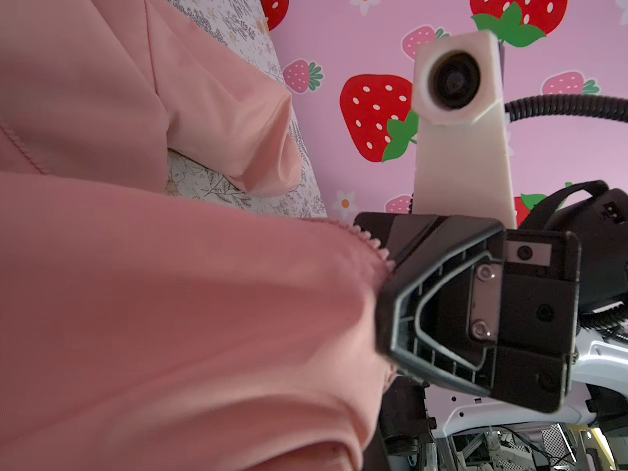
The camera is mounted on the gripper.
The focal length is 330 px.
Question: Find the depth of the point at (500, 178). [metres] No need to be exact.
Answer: 0.14 m.

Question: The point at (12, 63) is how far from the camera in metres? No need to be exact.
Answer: 0.22 m.

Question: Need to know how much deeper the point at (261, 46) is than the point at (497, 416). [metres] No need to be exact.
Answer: 0.23 m.

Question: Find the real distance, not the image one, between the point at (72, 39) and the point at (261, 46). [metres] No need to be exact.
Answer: 0.46 m.

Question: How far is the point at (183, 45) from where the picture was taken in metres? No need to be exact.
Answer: 0.31 m.

